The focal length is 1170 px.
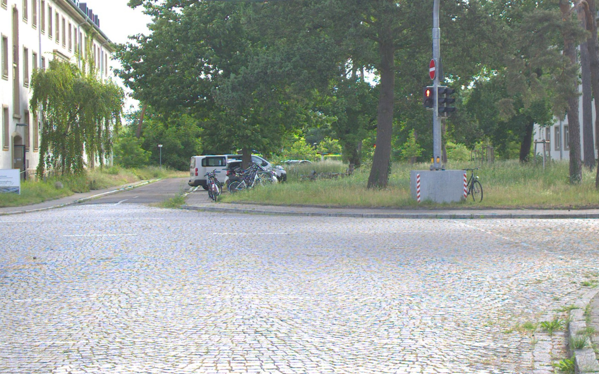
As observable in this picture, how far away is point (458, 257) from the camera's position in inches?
703

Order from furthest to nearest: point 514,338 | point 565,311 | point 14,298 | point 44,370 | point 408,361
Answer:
point 14,298
point 565,311
point 514,338
point 408,361
point 44,370

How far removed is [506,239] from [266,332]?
11927mm

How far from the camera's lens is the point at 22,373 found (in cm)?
831

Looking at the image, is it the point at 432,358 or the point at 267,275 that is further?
the point at 267,275

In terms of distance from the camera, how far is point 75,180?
57.1 m

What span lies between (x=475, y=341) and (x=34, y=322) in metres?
4.10

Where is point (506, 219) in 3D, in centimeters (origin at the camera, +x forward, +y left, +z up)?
(2832, -499, -77)

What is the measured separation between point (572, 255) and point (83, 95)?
47.4 meters

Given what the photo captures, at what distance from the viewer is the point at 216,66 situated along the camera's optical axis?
5129 cm

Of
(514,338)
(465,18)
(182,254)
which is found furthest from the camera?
(465,18)

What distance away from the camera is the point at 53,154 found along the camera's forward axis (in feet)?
209

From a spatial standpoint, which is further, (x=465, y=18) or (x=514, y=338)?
(x=465, y=18)

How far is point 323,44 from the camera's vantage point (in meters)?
37.6

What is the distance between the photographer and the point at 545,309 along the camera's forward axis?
40.2 ft

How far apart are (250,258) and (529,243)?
557cm

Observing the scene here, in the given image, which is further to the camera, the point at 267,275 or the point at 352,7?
the point at 352,7

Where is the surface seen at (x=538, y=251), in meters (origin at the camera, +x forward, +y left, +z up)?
(19.06, -3.87, -1.05)

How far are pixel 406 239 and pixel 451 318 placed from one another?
10504mm

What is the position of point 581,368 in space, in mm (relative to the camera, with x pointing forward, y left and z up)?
(8559, -2051, -1307)

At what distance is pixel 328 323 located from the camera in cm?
1077

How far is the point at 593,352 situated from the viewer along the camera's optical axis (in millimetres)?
8826

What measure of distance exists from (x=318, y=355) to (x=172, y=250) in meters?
10.2
